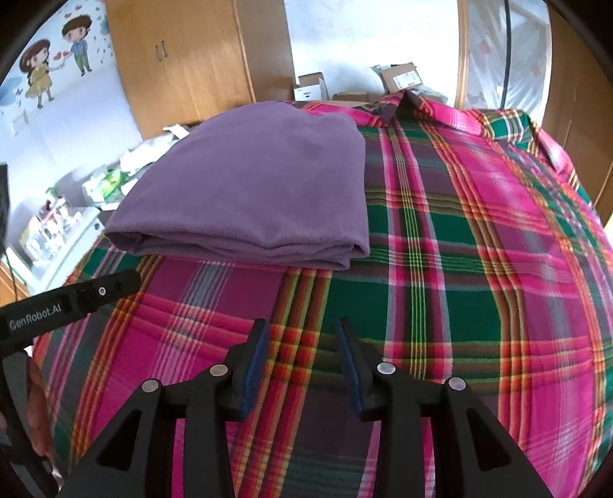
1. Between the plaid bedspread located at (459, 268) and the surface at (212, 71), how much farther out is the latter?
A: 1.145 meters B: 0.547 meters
B
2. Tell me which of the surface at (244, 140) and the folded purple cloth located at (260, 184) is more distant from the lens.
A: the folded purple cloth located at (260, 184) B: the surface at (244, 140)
B
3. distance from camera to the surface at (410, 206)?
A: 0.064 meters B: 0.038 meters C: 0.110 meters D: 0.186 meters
D
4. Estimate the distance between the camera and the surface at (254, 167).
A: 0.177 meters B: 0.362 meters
A
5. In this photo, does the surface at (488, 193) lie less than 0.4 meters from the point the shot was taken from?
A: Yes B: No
A
